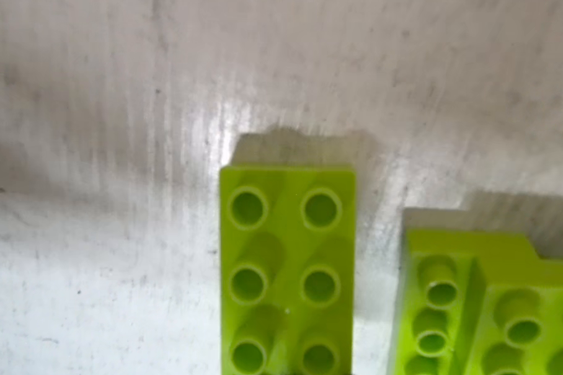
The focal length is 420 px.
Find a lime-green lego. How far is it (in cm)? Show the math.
Pixel: (288, 211)
Edges: (221, 306), (352, 306)
Apparent size = 352 − 221 = 131 px
Physical size ≈ 3.1 cm
Distance from the camera = focal length × physical size / apparent size = 420 × 3.1 / 131 = 9.9 cm
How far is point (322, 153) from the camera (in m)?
0.10
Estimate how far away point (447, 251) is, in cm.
10.1
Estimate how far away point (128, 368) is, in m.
0.14
